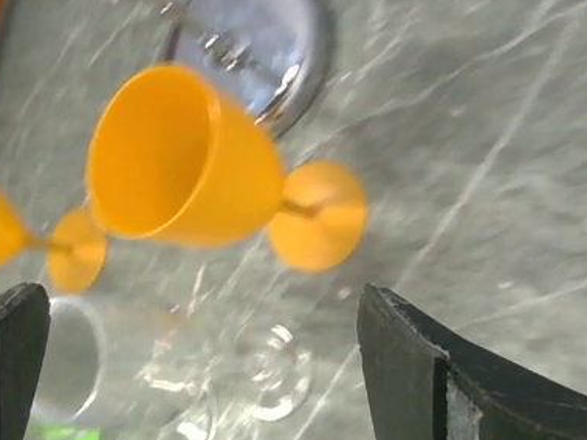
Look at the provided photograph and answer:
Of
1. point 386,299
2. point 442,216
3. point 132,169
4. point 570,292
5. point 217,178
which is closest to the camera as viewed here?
point 386,299

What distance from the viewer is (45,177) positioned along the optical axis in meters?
0.61

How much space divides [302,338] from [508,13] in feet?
0.77

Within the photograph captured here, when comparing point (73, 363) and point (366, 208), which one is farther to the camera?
point (366, 208)

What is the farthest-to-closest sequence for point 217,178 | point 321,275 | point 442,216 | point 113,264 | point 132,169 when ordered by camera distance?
point 113,264 → point 321,275 → point 442,216 → point 132,169 → point 217,178

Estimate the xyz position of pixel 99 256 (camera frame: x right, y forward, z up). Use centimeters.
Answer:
(-16.2, 54.7, -3.0)

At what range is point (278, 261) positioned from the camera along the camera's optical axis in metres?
0.46

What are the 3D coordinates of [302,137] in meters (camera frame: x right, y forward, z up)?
(0.005, 0.470, 0.058)

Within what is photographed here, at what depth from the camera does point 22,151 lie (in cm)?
63.4

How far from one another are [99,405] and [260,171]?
0.13 m

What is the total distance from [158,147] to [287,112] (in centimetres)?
14.9

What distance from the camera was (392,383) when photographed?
11.8cm

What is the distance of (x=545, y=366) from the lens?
14.33 inches

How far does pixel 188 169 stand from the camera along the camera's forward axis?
346mm

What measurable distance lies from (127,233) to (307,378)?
175mm

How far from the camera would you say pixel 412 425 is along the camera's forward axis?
4.16 inches

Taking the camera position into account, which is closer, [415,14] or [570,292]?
[570,292]

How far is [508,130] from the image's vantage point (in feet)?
1.30

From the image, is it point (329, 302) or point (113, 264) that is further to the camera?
point (113, 264)

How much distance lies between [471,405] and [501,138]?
339mm

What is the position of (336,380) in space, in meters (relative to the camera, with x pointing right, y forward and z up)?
(0.026, 0.422, -0.099)

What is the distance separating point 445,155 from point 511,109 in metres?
0.04

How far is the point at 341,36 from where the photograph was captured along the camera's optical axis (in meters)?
0.47
